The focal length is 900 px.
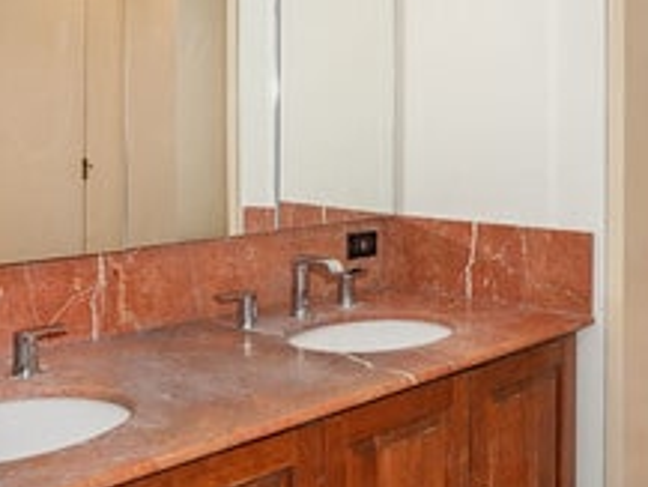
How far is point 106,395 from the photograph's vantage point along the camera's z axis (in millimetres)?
1854

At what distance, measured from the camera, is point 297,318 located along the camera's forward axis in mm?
2519

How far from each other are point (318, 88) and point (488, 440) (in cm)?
109

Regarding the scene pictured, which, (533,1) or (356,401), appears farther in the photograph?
(533,1)

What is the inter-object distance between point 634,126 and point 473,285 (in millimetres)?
662

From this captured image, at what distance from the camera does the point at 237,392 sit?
183 centimetres

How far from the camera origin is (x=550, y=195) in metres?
2.40

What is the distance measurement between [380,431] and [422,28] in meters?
1.28

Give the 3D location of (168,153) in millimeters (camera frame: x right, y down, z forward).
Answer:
(-380, -231, 2291)

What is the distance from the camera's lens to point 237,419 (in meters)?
1.68

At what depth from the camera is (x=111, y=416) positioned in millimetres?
1811

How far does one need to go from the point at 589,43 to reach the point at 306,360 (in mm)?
1075

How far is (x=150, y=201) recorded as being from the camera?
7.41 ft

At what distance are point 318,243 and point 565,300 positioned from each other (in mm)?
747

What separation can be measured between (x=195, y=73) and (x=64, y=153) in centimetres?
41

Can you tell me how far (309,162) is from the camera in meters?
2.63

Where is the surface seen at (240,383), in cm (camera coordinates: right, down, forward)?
(-16, 27, 189)

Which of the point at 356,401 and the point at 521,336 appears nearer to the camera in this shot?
the point at 356,401

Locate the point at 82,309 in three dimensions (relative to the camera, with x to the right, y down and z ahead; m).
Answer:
(-0.55, 0.14, 2.20)

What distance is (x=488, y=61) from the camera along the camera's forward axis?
2503mm
